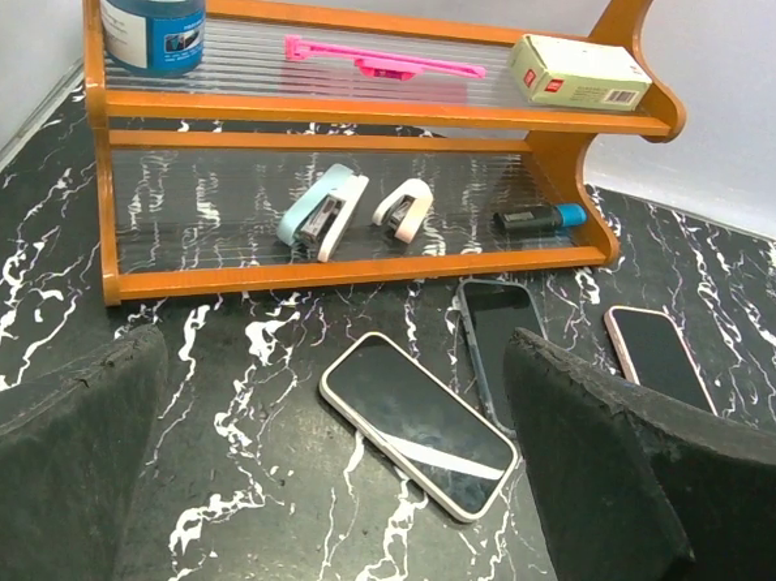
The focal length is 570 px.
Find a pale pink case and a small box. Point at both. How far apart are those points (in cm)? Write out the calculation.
Pale pink case: at (420, 422), depth ≈ 42.1 cm
Small box: at (581, 72), depth ≈ 46.0 cm
Difference across the image ≈ 30.9 cm
Depth difference = 46.0 - 42.1 = 3.9 cm
Straight-line distance = √(difference across the image² + depth difference²) = √(30.9² + 3.9²) = 31.1 cm
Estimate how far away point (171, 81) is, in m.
0.374
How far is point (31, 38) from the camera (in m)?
0.530
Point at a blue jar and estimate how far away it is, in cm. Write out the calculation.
Pixel: (153, 12)
Edge pixels: (102, 15), (205, 15)
Apparent span = 205 - 102 = 103 px
True span ≈ 6.3 cm
Depth = focal length · true span / apparent span = 570 · 6.3 / 103 = 34.9 cm
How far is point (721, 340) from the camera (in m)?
0.580
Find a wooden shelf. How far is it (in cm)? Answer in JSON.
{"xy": [348, 274], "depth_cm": 47.9}
